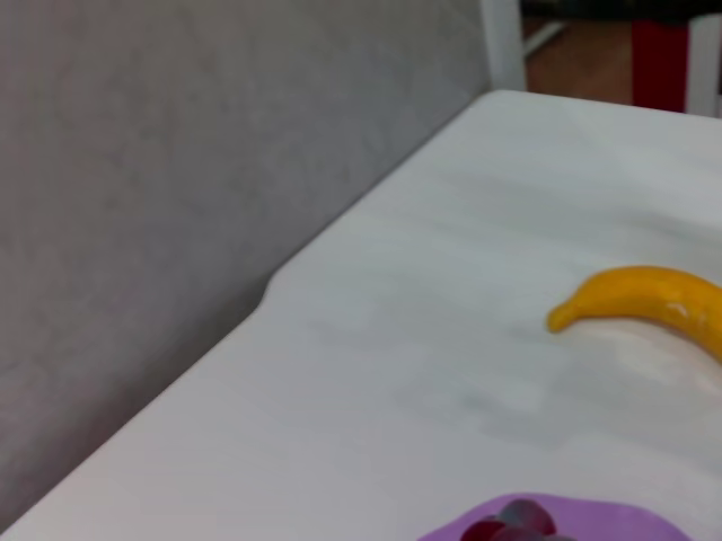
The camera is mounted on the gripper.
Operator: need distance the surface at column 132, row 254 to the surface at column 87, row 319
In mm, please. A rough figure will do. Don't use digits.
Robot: sixty-two millimetres
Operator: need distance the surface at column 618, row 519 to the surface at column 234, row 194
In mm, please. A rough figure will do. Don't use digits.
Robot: three hundred eighty-nine millimetres
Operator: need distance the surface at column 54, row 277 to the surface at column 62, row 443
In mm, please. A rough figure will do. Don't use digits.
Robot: one hundred forty-eight millimetres
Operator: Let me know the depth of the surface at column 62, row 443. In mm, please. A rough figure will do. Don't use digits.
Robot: five hundred seventy-one millimetres
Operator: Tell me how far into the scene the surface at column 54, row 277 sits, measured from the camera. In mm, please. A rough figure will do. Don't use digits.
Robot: five hundred seventeen millimetres
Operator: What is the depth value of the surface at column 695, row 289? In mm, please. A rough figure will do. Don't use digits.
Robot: four hundred eighty-two millimetres
